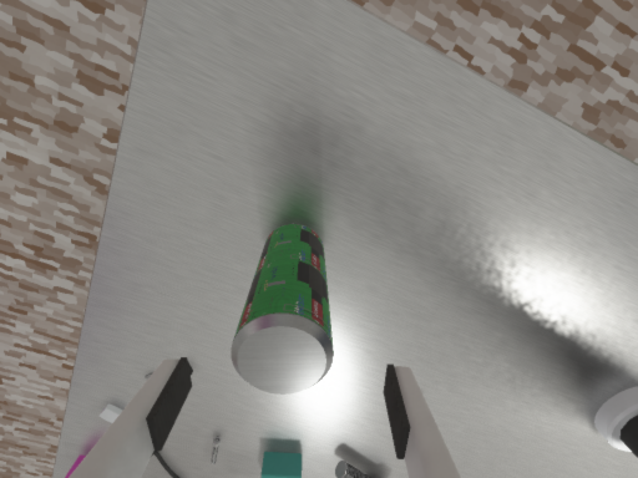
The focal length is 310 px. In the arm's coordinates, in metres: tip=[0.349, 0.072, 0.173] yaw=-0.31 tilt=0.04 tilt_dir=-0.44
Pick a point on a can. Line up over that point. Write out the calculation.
Can: at (285, 315)
Where the gripper would land: (301, 211)
Gap right in the image ≈ -0.004 m
Gap up in the image ≈ -0.010 m
Image right, in the arm's axes = (cos(yaw), sin(yaw)) = (cos(-0.31), sin(-0.31)) = (0.952, -0.305)
Image up, in the arm's axes = (-sin(yaw), cos(yaw)) = (0.305, 0.952)
Move = gap right × image right + gap up × image up = -0.004 × (0.952, -0.305) + (-0.010) × (0.305, 0.952) = (-0.007, -0.008) m
Goal = tip + move = (0.349, 0.072) + (-0.007, -0.008) = (0.342, 0.064) m
Distance to move = √((-0.007)² + (-0.008)²) = 0.011 m
Lined up before the move (within 0.02 m)? 0.011 < 0.02, so yes
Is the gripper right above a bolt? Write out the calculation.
Bolt: at (214, 448)
Where the gripper would land: (301, 211)
Gap right in the image ≈ -0.103 m
Gap up in the image ≈ -0.297 m
Image right, in the arm's axes = (cos(yaw), sin(yaw)) = (cos(-0.31), sin(-0.31)) = (0.952, -0.305)
Image up, in the arm's axes = (-sin(yaw), cos(yaw)) = (0.305, 0.952)
Move = gap right × image right + gap up × image up = -0.103 × (0.952, -0.305) + (-0.297) × (0.305, 0.952) = (-0.189, -0.251) m
Goal = tip + move = (0.349, 0.072) + (-0.189, -0.251) = (0.160, -0.179) m
Distance to move = √((-0.189)² + (-0.251)²) = 0.314 m
Lined up (within 0.02 m)? 0.314 ≥ 0.02, so no
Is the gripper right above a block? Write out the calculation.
Block: at (282, 464)
Where the gripper would land: (301, 211)
Gap right in the image ≈ -0.023 m
Gap up in the image ≈ -0.315 m
Image right, in the arm's axes = (cos(yaw), sin(yaw)) = (cos(-0.31), sin(-0.31)) = (0.952, -0.305)
Image up, in the arm's axes = (-sin(yaw), cos(yaw)) = (0.305, 0.952)
Move = gap right × image right + gap up × image up = -0.023 × (0.952, -0.305) + (-0.315) × (0.305, 0.952) = (-0.118, -0.293) m
Goal = tip + move = (0.349, 0.072) + (-0.118, -0.293) = (0.231, -0.221) m
Distance to move = √((-0.118)² + (-0.293)²) = 0.316 m
Lined up (within 0.02 m)? 0.316 ≥ 0.02, so no
